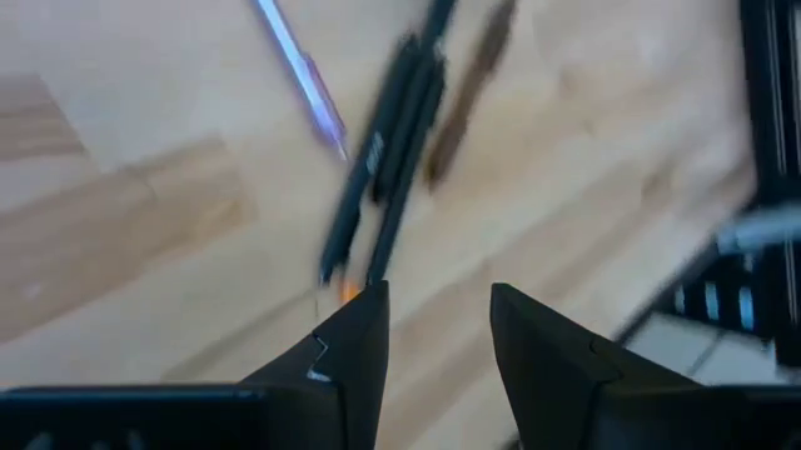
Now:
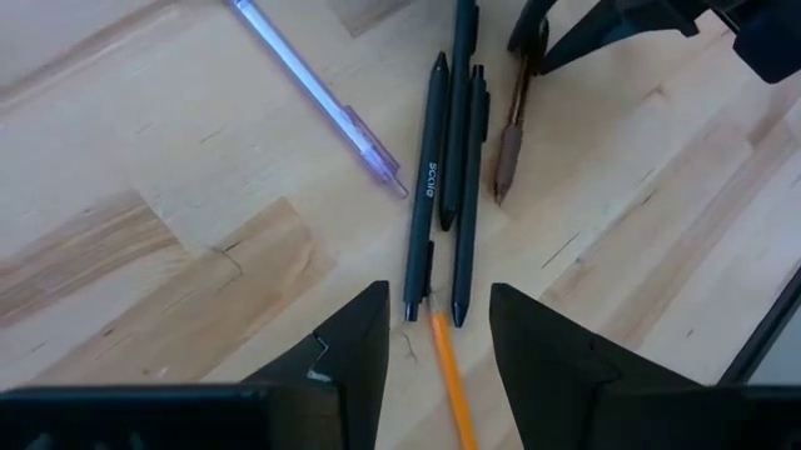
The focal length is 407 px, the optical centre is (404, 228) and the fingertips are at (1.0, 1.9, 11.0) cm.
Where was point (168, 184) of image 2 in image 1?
[82, 85]
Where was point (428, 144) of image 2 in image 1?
[381, 117]
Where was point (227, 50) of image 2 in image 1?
out of view
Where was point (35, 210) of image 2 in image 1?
out of view
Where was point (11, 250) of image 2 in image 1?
out of view
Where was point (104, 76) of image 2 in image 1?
out of view
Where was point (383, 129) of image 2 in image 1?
[336, 86]
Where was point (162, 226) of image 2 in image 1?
[67, 129]
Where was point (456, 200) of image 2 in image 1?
[392, 177]
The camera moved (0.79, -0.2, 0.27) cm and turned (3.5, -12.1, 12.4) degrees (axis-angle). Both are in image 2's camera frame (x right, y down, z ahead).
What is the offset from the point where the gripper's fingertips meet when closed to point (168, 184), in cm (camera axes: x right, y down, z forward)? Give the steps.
Same point in image 1: (82, 85)
Lens distortion: small, but the parallax is too slight for a reliable depth
Estimated depth ≈ 18.1 cm
Right of the camera = (x - centre x) × depth / focal length = (168 - 404) × 18.1 / 407 = -10.5 cm
Down from the camera = (y - centre y) × depth / focal length = (184 - 228) × 18.1 / 407 = -2.0 cm
Offset = (right, down, depth) - fingertips = (-10.5, -2.0, 18.1) - (1.0, 1.9, 11.0) = (-11.5, -3.9, 7.1) cm
Would closing now pinch that exact spot? no
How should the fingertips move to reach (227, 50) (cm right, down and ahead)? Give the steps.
Same point in image 1: out of view, so can't triangulate
Estimated depth ≈ 19.2 cm
Right of the camera = (x - centre x) × depth / focal length = (227 - 404) × 19.2 / 407 = -8.3 cm
Down from the camera = (y - centre y) × depth / focal length = (50 - 228) × 19.2 / 407 = -8.4 cm
Offset = (right, down, depth) - fingertips = (-8.3, -8.4, 19.2) - (1.0, 1.9, 11.0) = (-9.3, -10.3, 8.2) cm
Would closing now pinch that exact spot? no
